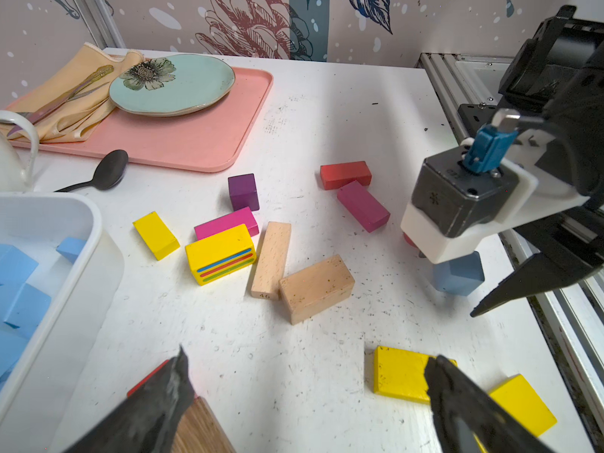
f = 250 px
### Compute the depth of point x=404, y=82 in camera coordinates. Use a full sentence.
In camera coordinates, point x=404, y=82 has a depth of 0.490 meters.

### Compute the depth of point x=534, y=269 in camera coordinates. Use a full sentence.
In camera coordinates, point x=534, y=269 has a depth of 0.157 meters.

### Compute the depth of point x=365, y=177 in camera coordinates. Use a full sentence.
In camera coordinates, point x=365, y=177 has a depth of 0.314 meters.

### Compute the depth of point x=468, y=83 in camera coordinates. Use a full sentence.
In camera coordinates, point x=468, y=83 has a depth of 0.483 meters.

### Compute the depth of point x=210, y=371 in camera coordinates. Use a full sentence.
In camera coordinates, point x=210, y=371 has a depth of 0.204 meters.

